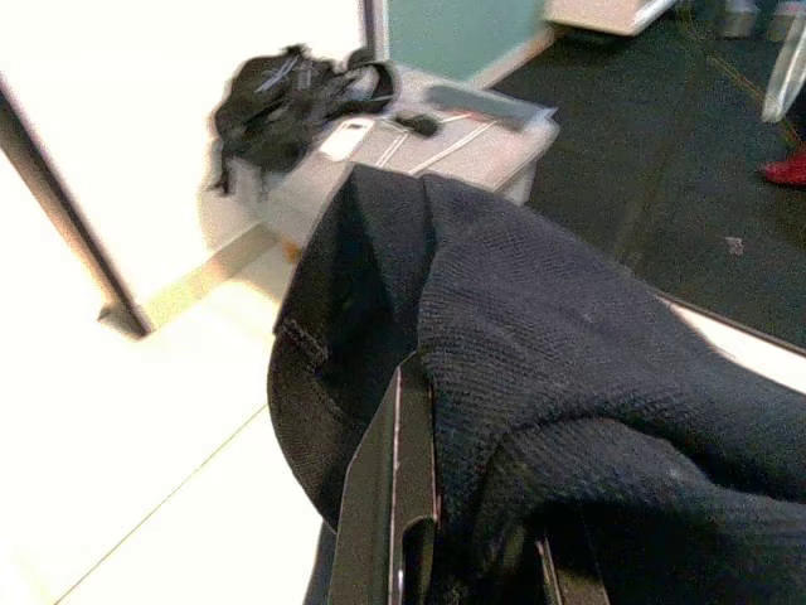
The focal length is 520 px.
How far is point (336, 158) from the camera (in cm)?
102.6
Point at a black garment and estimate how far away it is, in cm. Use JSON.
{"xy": [581, 397], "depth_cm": 7.0}
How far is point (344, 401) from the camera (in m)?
0.133
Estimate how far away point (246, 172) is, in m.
1.093
